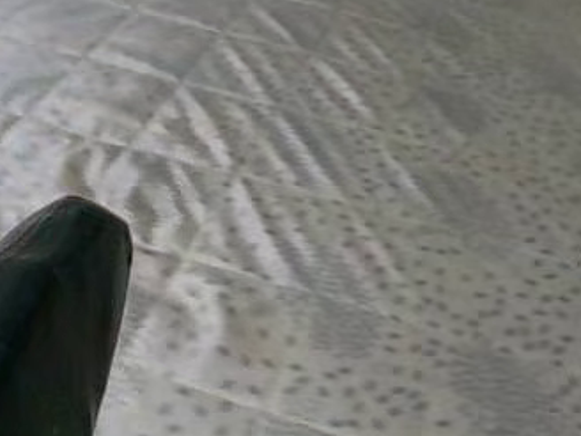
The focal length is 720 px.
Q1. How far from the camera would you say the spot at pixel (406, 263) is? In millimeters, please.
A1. About 562 mm.

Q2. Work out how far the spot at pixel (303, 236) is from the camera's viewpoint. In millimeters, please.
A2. About 571 mm.

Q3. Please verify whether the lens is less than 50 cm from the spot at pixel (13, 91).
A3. No.

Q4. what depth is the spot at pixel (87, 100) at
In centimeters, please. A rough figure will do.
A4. About 66 cm.

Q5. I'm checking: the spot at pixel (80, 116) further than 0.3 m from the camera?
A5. Yes.

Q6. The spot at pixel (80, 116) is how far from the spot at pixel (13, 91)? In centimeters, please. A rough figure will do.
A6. About 7 cm.

